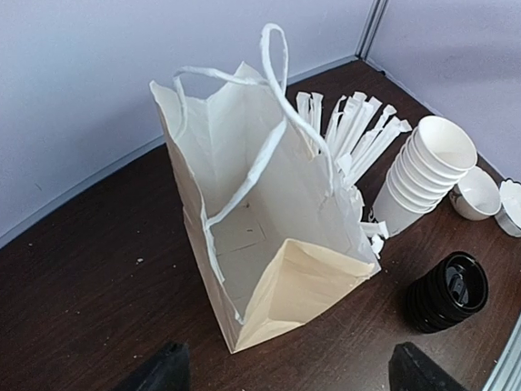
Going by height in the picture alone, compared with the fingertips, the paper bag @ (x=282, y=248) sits higher.
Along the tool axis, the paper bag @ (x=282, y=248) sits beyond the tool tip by 3.4 in.
